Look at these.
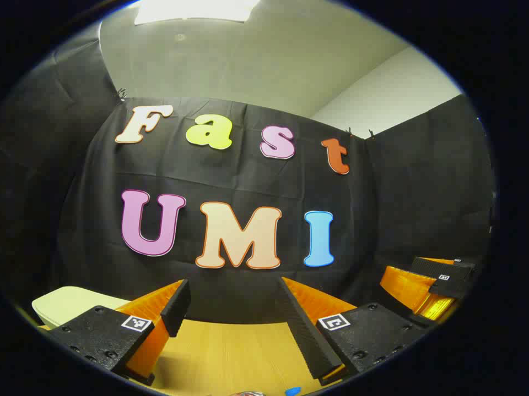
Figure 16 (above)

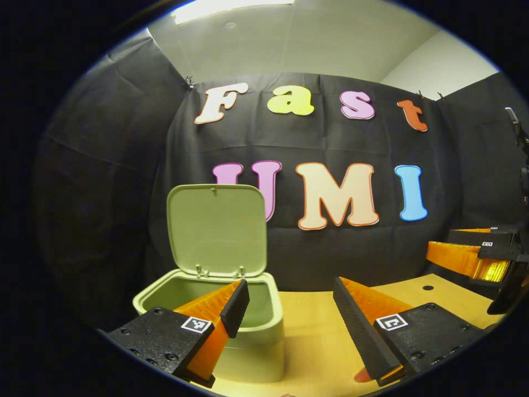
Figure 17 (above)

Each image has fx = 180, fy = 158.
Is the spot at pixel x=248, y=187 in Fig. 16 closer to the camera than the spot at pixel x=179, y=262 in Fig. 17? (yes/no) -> no
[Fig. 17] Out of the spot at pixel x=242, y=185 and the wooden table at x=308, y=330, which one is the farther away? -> wooden table at x=308, y=330
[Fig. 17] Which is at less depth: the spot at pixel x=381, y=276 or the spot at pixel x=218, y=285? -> spot at pixel x=218, y=285
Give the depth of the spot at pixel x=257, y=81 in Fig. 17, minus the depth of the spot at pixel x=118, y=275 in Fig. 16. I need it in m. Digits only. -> 0.319
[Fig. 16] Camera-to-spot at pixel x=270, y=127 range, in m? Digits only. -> 0.879
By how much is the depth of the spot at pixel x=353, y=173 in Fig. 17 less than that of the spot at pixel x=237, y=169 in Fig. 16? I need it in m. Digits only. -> 0.101
